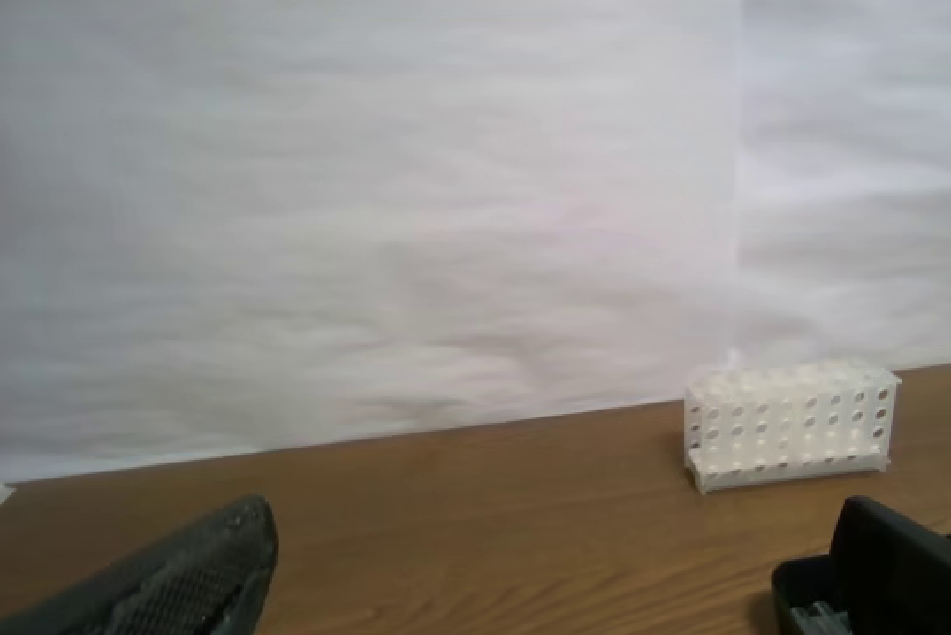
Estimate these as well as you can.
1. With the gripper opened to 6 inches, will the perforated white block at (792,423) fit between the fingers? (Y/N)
Y
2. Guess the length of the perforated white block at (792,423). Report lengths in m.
about 0.189 metres
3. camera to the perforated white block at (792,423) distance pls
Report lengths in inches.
about 20.1 inches
